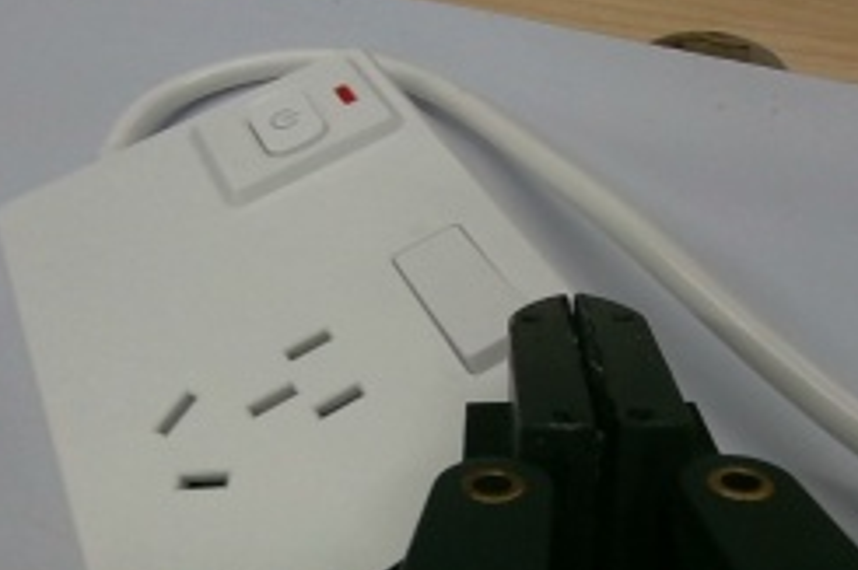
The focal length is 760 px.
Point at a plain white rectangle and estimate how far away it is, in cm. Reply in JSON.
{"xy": [460, 295], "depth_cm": 12.7}
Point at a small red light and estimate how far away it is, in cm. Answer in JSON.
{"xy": [348, 96], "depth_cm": 15.8}
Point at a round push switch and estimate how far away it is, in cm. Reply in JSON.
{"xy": [281, 124], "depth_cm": 15.4}
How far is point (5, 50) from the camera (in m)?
0.230
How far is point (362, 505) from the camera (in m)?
0.109
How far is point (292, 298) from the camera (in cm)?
13.1
